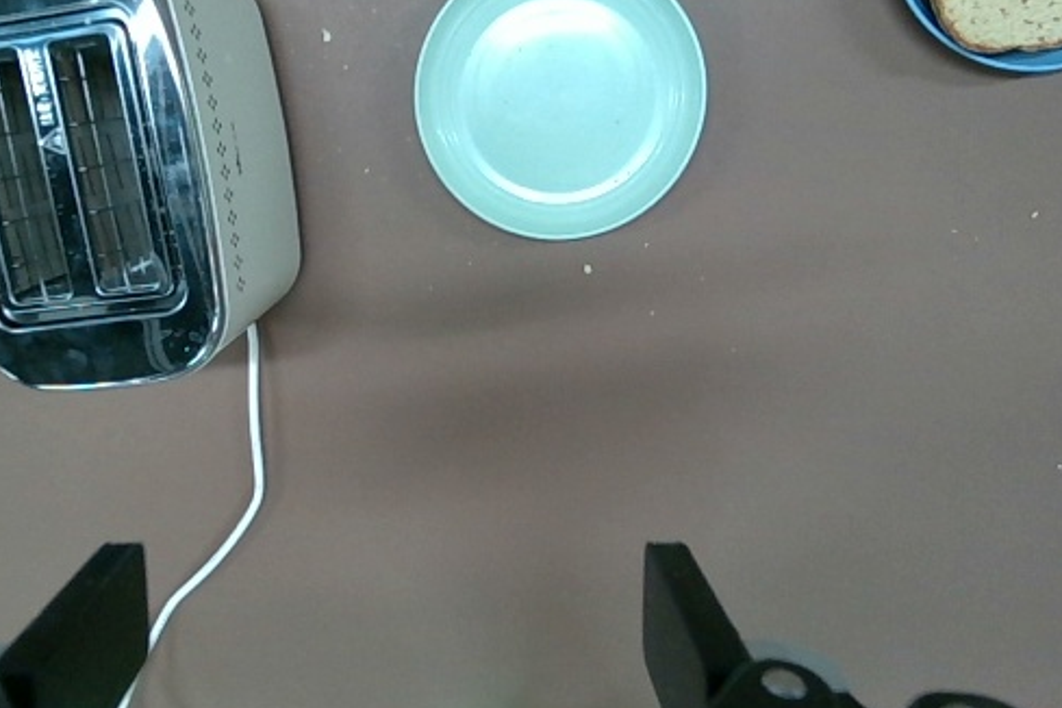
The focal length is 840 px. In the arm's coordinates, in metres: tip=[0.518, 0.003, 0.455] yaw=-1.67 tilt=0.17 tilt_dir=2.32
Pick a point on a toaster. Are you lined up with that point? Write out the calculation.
Toaster: pixel (98, 168)
Spot straight below the gripper: (508, 192)
Offset right in the image ≈ -0.218 m
Offset up in the image ≈ 0.041 m
Image right, in the arm's axes = (cos(yaw), sin(yaw)) = (cos(-1.67), sin(-1.67)) = (-0.099, -0.995)
Image up, in the arm's axes = (-sin(yaw), cos(yaw)) = (0.995, -0.099)
Move = offset right × image right + offset up × image up = -0.218 × (-0.099, -0.995) + 0.041 × (0.995, -0.099) = (0.062, 0.213) m
Goal = tip + move = (0.518, 0.003) + (0.062, 0.213) = (0.580, 0.216) m
Length of the move = √(0.062² + 0.213²) = 0.222 m
Lined up (within 0.02 m)? 0.222 ≥ 0.02, so no
